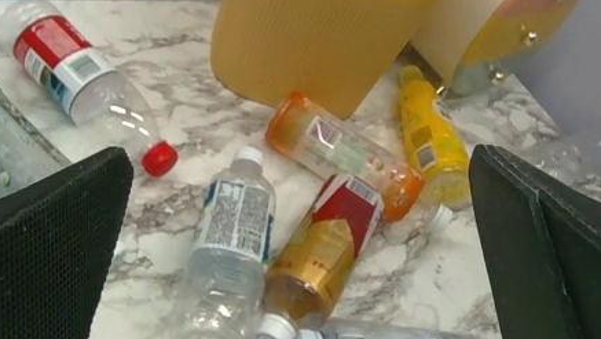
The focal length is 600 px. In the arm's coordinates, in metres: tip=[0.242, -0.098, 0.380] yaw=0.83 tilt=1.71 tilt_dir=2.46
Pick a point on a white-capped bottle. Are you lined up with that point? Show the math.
White-capped bottle: pixel (217, 292)
Spot straight below the gripper: below the image
Offset right in the image ~ 0.052 m
Offset up in the image ~ 0.140 m
Image right, in the arm's axes = (cos(yaw), sin(yaw)) = (cos(0.83), sin(0.83)) = (0.675, 0.738)
Image up, in the arm's axes = (-sin(yaw), cos(yaw)) = (-0.738, 0.675)
Move = offset right * image right + offset up * image up = 0.052 * (0.675, 0.738) + 0.140 * (-0.738, 0.675) = (-0.068, 0.133) m
New position = tip + move = (0.242, -0.098) + (-0.068, 0.133) = (0.174, 0.035) m
Length of the move = sqrt((-0.068)**2 + 0.133**2) = 0.149 m
Lined up (within 0.02 m)? 0.149 >= 0.02, so no
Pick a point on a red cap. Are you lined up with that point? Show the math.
Red cap: pixel (161, 157)
Spot straight below the gripper: below the image
Offset right in the image ~ -0.015 m
Offset up in the image ~ 0.264 m
Image right, in the arm's axes = (cos(yaw), sin(yaw)) = (cos(0.83), sin(0.83)) = (0.675, 0.738)
Image up, in the arm's axes = (-sin(yaw), cos(yaw)) = (-0.738, 0.675)
Move = offset right * image right + offset up * image up = -0.015 * (0.675, 0.738) + 0.264 * (-0.738, 0.675) = (-0.205, 0.167) m
New position = tip + move = (0.242, -0.098) + (-0.205, 0.167) = (0.037, 0.069) m
Length of the move = sqrt((-0.205)**2 + 0.167**2) = 0.264 m
Lined up (within 0.02 m)? 0.264 >= 0.02, so no
